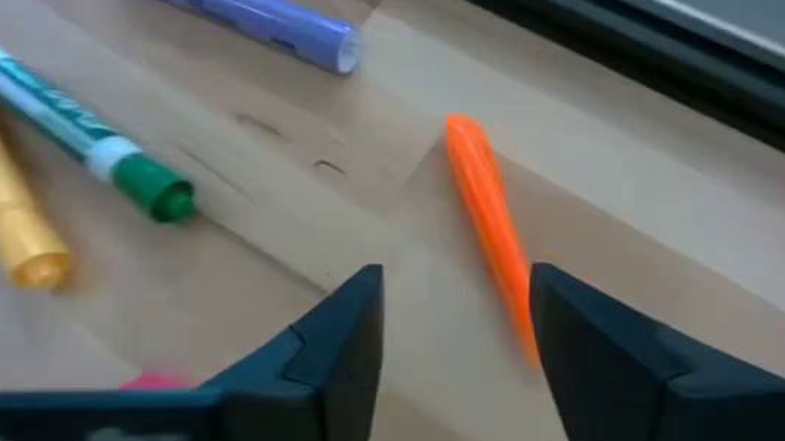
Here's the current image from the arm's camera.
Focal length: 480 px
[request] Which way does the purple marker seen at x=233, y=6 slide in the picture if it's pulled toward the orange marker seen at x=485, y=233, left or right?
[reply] right
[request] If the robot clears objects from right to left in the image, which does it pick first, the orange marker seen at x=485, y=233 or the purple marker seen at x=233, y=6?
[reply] the orange marker
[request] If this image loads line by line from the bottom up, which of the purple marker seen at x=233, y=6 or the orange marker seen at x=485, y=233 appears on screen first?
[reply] the orange marker
